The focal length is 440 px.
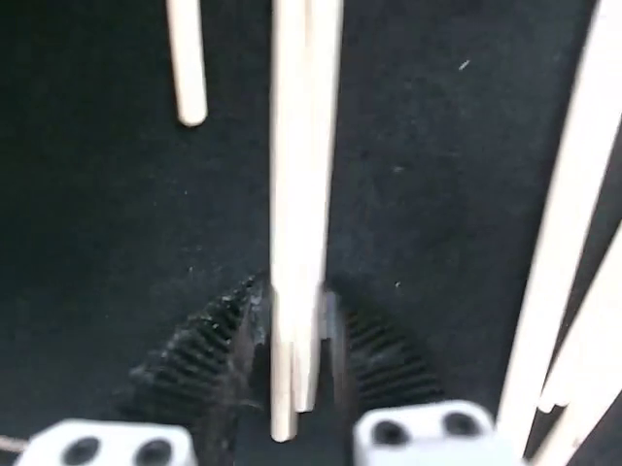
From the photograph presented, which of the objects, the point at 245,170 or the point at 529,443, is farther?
the point at 529,443

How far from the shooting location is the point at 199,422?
0.081 metres

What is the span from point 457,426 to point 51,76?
109 mm

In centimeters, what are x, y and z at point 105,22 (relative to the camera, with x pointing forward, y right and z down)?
(9.4, -4.2, -4.4)

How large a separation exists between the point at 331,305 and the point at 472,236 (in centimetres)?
4.2

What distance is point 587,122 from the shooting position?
0.106m

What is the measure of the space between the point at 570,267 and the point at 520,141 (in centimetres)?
4.1

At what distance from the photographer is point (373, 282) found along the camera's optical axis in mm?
122

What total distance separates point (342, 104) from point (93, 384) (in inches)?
4.24

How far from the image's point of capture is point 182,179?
108 millimetres

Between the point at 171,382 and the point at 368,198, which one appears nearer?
the point at 171,382

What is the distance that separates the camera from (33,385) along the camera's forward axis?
0.131 metres

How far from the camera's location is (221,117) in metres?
0.102

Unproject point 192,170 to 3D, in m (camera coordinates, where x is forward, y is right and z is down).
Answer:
(0.107, -0.027, -0.014)

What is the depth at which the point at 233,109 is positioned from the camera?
102 millimetres

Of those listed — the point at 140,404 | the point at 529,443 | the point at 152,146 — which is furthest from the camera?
the point at 529,443

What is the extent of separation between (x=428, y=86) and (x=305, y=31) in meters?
0.030

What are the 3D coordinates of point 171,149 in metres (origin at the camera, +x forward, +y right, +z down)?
(0.105, -0.032, -0.019)

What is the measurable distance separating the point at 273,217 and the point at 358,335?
0.036m

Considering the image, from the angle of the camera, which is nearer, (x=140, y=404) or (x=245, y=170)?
(x=140, y=404)

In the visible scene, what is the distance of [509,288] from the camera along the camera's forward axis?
12.4 cm

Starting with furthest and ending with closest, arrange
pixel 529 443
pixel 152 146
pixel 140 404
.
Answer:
pixel 529 443 → pixel 152 146 → pixel 140 404

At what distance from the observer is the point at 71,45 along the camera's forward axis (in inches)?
3.76
